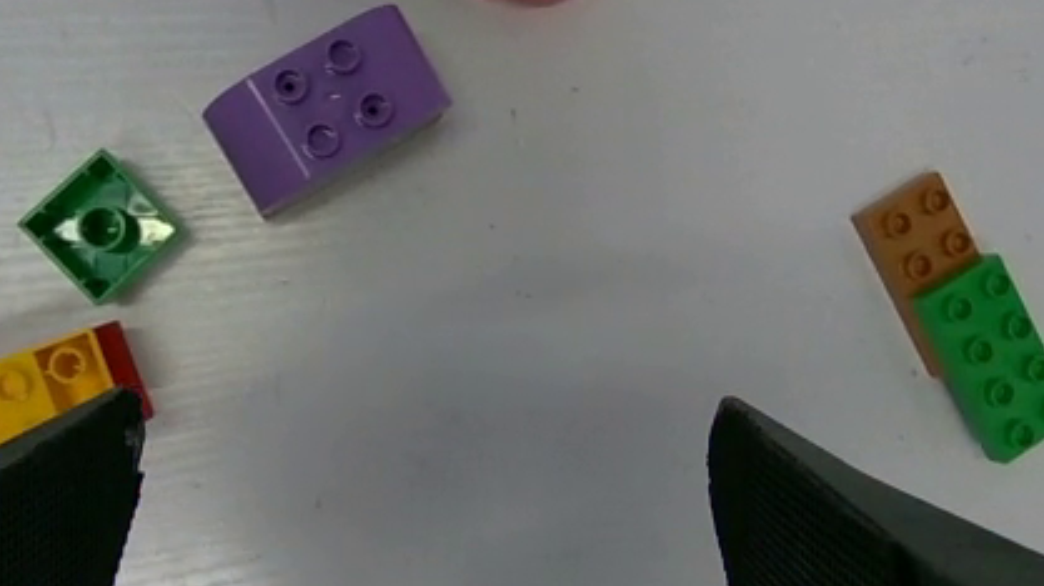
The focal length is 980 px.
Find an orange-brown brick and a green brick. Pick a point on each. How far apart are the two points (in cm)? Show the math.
Orange-brown brick: at (917, 236), depth: about 32.5 cm
Green brick: at (1000, 374), depth: about 32.1 cm
Gap in the image plane: about 5.2 cm
Depth gap = 32.5 - 32.1 = 0.4 cm
Straight-line distance = sqrt(gap in the image plane^2 + depth gap^2) = sqrt(5.2^2 + 0.4^2) = 5.2 cm
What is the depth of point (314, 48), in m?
0.257
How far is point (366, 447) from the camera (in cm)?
30.7
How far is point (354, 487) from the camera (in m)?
0.307
